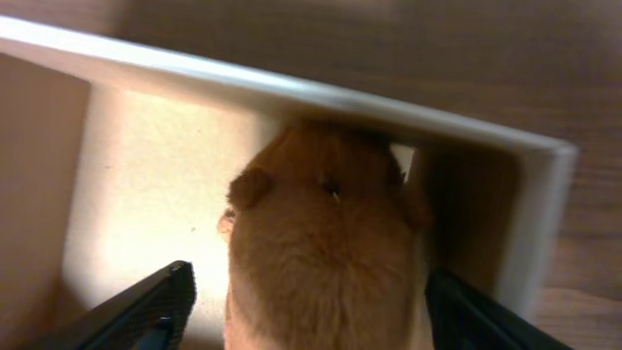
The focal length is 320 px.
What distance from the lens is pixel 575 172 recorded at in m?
0.181

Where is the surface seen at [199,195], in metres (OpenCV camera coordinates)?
(-0.061, 0.012, 0.176)

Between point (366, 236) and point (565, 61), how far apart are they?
0.560 feet

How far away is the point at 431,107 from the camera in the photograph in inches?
6.96

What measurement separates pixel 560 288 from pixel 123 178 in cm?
26.0

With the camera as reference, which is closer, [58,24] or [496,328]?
[496,328]

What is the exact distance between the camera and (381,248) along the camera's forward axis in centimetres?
9.7

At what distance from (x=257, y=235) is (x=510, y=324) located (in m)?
0.069

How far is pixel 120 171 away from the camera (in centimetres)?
17.4

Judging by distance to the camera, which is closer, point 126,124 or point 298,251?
point 298,251

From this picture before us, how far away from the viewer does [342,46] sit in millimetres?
173

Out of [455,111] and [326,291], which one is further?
[455,111]

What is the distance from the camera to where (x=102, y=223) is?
0.176m

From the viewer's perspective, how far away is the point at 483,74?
0.577ft

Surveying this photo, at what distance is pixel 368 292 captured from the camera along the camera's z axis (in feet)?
0.301

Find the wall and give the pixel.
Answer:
(483,219)

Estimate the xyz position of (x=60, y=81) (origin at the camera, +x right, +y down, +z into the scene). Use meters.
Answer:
(-0.121, -0.045, 0.153)

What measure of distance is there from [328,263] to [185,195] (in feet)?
0.365
